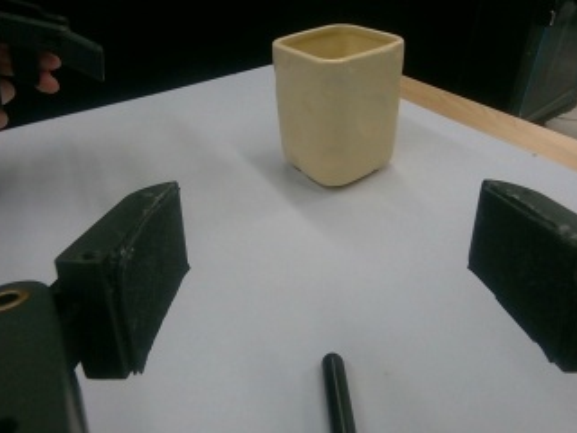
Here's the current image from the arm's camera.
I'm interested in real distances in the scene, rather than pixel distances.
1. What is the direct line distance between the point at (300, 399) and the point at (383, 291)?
Around 8.6 centimeters.
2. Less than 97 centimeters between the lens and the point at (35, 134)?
Yes.
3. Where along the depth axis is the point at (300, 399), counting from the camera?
Around 19.5 centimeters.
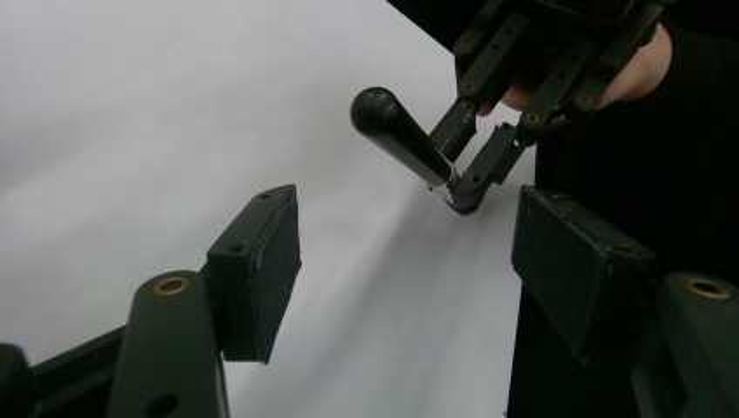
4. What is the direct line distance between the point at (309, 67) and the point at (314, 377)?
Around 24.7 centimeters.
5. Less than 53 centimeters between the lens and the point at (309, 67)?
Yes.
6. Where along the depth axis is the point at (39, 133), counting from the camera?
Around 18.2 centimeters.
